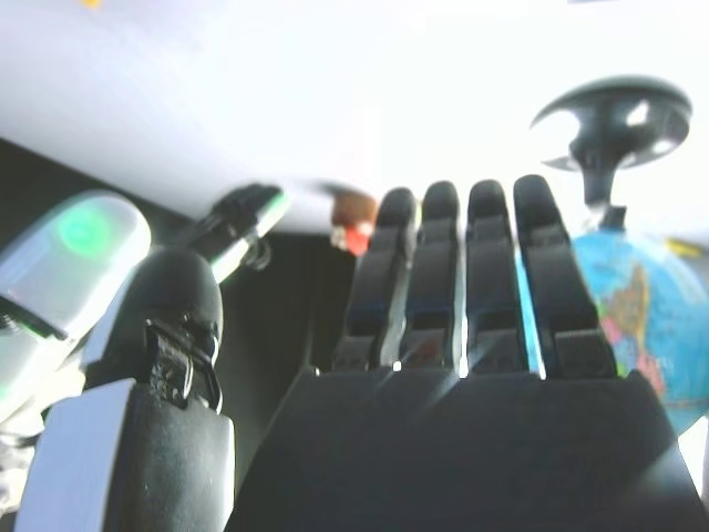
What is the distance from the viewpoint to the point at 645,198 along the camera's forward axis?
1.153ft

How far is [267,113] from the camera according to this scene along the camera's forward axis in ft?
1.212

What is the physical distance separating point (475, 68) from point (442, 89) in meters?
0.034

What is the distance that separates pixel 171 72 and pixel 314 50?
16.6cm

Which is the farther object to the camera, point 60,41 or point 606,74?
point 60,41

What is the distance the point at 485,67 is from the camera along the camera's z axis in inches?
9.56

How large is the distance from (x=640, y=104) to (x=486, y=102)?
102 mm

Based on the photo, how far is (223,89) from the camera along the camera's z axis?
1.125 feet

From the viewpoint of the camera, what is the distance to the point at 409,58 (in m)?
0.252

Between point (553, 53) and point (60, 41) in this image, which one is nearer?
point (553, 53)

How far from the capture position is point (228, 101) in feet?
1.186

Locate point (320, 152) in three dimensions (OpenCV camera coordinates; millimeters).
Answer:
(-64, -146, 426)

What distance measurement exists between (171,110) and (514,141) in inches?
14.81

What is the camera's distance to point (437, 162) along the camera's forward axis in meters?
0.386

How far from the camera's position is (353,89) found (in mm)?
299

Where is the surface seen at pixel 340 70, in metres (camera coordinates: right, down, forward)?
(-0.027, -0.161, 0.281)

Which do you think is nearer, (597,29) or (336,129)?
(597,29)

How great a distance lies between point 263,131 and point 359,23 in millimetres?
211

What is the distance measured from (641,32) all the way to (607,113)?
70 mm

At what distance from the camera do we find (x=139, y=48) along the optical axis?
12.30 inches

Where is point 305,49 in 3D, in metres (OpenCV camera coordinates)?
(-0.052, -0.169, 0.267)
